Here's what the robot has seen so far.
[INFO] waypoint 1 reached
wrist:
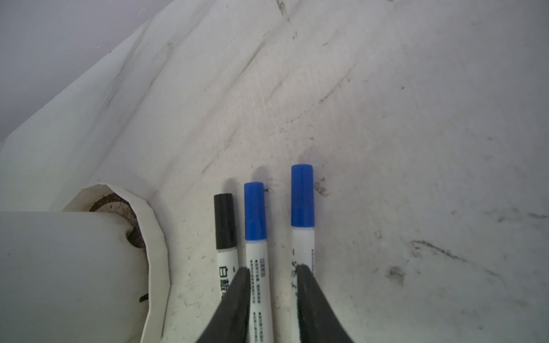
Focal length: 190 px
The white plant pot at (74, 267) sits 118 millimeters from the camera.
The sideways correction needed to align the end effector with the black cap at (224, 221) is 29 millimeters left.
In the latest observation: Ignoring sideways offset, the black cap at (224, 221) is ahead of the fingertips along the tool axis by 38 millimeters.
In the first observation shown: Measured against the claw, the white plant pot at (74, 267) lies left.
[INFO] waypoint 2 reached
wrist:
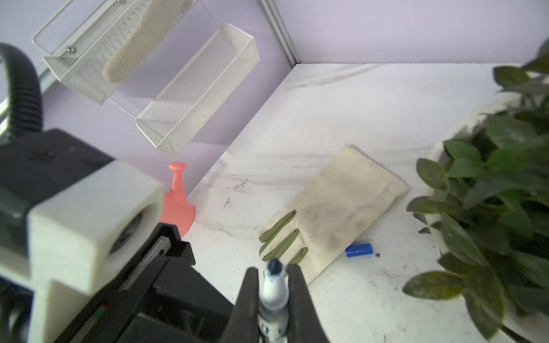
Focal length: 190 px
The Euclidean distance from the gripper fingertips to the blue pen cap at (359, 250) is 217 millimeters.
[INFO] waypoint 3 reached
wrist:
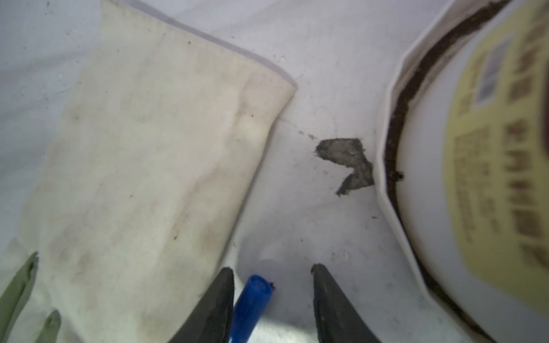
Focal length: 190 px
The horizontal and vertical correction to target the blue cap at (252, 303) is 8 millimeters left and 9 millimeters down.
